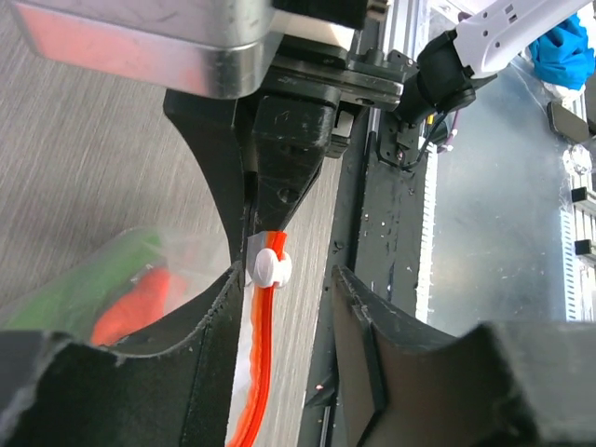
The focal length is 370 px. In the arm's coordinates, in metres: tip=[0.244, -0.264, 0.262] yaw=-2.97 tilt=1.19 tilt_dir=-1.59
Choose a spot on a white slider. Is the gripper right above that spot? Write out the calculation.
White slider: at (271, 268)
Spot straight below the gripper: (290, 270)
Offset right in the picture: about -0.010 m
Offset up in the picture: about 0.000 m
Picture right, in the arm's axes = (cos(yaw), sin(yaw)) = (cos(-2.97), sin(-2.97)) = (-0.985, -0.171)
Picture up, in the arm's axes = (-sin(yaw), cos(yaw)) = (0.171, -0.985)
Move = offset right * picture right + offset up * picture up = -0.010 * (-0.985, -0.171) + 0.000 * (0.171, -0.985) = (0.010, 0.002) m
Target = tip + move = (0.244, -0.264) + (0.010, 0.002) = (0.254, -0.262) m
Distance to move = sqrt(0.010^2 + 0.002^2) = 0.010 m
Lined up (within 0.02 m)? 0.010 < 0.02, so yes
